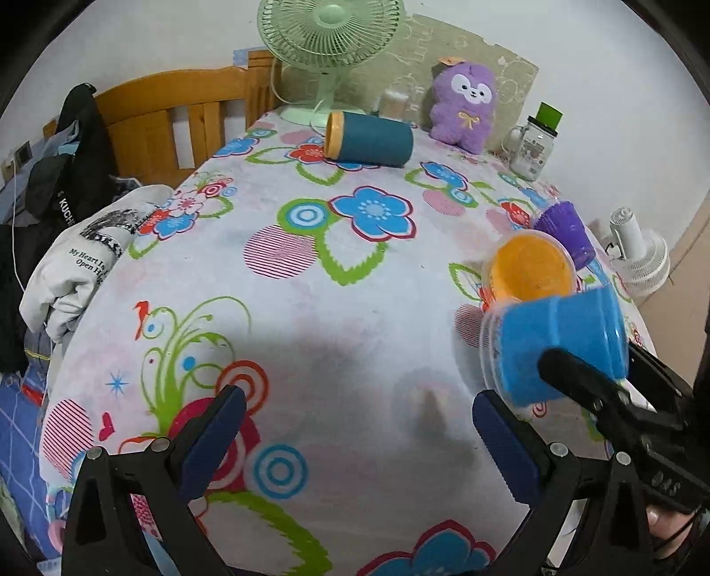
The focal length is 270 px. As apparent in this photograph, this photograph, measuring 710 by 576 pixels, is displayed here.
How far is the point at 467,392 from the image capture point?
156 mm

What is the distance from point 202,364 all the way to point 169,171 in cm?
75.6

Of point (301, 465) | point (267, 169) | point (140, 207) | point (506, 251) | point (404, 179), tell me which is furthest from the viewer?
point (140, 207)

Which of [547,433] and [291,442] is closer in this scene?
[291,442]

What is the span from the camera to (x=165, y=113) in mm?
422

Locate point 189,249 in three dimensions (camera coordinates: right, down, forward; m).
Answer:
(-0.134, -0.048, 0.184)

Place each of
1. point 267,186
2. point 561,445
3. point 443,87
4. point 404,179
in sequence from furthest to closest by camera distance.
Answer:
1. point 443,87
2. point 404,179
3. point 267,186
4. point 561,445

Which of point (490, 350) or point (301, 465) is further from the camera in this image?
point (490, 350)

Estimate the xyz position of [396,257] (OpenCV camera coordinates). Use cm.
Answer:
(3.1, -4.2, 21.6)

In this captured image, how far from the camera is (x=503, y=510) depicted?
0.111 m

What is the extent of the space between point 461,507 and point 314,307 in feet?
0.497

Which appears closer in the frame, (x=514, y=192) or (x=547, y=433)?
(x=547, y=433)

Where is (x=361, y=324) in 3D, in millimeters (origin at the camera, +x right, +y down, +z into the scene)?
(2, 10, 172)

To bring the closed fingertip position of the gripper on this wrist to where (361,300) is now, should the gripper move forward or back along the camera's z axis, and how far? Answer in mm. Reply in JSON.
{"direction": "forward", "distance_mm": 53}

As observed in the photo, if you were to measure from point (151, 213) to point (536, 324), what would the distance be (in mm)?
551

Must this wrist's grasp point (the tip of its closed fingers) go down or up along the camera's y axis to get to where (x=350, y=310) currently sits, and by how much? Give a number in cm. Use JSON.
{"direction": "up", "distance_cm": 3.4}

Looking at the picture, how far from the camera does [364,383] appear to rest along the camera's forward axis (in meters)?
0.149

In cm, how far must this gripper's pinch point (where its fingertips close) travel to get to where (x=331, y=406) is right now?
2.3

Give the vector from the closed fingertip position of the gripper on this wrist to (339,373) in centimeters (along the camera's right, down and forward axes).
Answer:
(-1.0, 0.1, 2.0)

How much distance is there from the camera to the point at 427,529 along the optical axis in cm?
10.3

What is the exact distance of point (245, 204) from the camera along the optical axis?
0.227 m

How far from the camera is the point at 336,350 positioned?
159 mm

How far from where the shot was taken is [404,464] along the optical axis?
0.409 feet

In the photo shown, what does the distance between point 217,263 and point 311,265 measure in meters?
0.071

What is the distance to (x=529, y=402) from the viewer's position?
0.126m

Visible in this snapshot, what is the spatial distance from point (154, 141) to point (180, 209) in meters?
0.592

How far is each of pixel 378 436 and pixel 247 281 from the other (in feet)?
0.426
